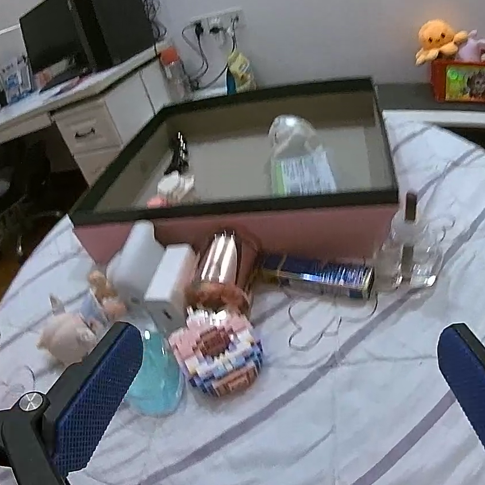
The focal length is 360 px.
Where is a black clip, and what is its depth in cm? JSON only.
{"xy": [180, 149], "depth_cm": 42.3}
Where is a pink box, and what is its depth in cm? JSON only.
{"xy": [237, 201], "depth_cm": 24.2}
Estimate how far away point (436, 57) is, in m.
1.048
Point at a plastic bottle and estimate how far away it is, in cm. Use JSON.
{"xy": [301, 160], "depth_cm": 30.7}
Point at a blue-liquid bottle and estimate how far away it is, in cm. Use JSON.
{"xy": [157, 379], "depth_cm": 20.7}
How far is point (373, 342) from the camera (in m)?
0.204
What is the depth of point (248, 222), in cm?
24.8
